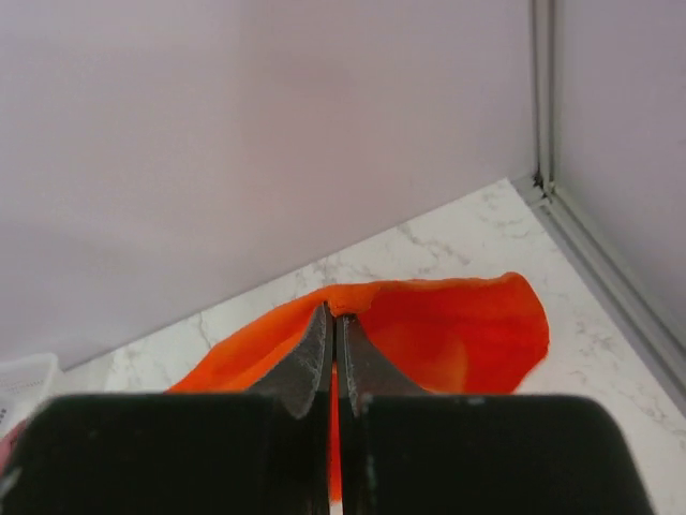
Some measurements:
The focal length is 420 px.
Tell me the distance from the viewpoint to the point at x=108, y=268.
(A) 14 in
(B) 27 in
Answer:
(B)
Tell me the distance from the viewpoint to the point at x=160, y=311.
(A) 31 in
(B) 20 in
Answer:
(A)
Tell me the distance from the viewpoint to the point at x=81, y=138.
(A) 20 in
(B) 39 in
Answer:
(A)
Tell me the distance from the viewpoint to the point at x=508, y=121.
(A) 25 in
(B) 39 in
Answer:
(A)
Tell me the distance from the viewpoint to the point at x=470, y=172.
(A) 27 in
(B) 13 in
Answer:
(A)
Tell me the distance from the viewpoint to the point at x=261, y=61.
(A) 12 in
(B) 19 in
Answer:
(B)
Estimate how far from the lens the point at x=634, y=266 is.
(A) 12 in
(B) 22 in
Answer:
(B)
